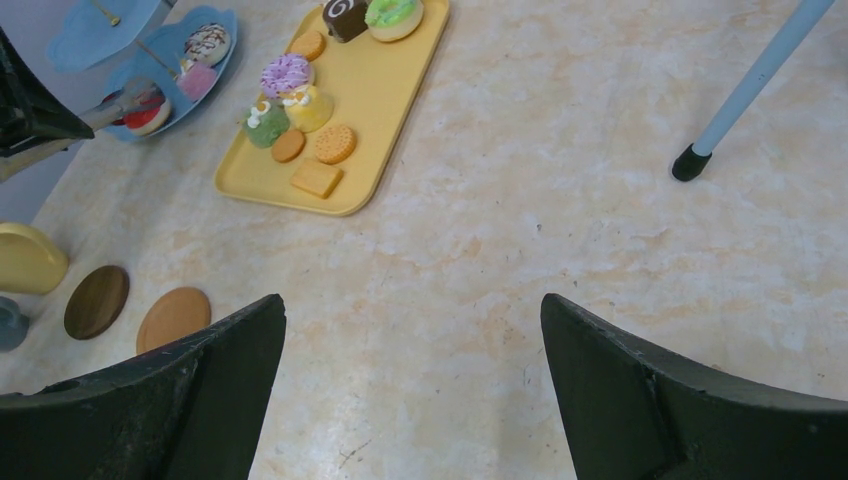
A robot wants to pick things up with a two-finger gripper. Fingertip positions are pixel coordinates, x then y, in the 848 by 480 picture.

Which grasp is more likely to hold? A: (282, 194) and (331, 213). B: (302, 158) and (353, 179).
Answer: B

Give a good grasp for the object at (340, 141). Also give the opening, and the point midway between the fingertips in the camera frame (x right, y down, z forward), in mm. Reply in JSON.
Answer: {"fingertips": [[306, 152], [354, 179]], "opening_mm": 83, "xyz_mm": [-102, -83, 465]}

